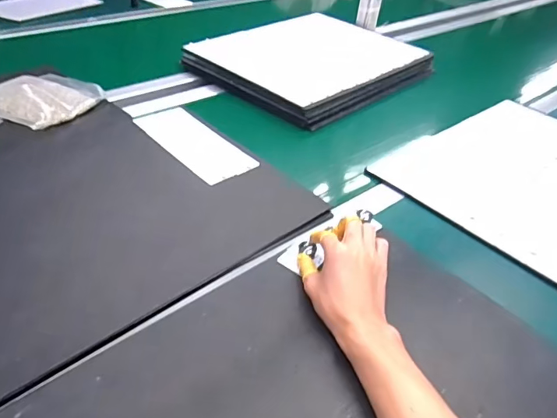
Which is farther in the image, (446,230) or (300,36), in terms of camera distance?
(300,36)

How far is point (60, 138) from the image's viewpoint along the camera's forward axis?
71.4 centimetres

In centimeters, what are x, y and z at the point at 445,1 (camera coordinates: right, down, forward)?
(76.0, -94.6, 210.9)

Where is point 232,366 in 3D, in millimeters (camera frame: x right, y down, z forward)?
(-45, 154, 444)

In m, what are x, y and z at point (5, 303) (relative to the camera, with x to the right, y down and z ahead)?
(-0.290, 0.101, 0.471)

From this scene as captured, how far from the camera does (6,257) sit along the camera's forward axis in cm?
52.5

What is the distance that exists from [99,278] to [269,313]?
20.1 cm

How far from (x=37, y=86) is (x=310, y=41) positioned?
0.632 m

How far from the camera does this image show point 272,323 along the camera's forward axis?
0.485 m

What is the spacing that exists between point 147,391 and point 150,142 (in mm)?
420

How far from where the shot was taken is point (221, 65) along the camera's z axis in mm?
934

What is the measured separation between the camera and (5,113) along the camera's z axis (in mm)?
741

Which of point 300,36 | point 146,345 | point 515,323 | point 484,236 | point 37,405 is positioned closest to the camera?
point 37,405

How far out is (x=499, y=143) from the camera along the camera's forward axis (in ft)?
2.777

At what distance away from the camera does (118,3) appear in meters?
1.350

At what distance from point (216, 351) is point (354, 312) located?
0.144 m

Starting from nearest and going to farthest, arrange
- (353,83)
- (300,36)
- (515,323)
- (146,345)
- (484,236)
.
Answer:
1. (146,345)
2. (515,323)
3. (484,236)
4. (353,83)
5. (300,36)

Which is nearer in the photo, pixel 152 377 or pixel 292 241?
pixel 152 377

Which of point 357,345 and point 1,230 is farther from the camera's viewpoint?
point 1,230

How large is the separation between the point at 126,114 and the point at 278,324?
0.496m

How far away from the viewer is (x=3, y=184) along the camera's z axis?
61.7 centimetres

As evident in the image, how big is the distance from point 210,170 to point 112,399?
36.3 cm

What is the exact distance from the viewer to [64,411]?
388 mm
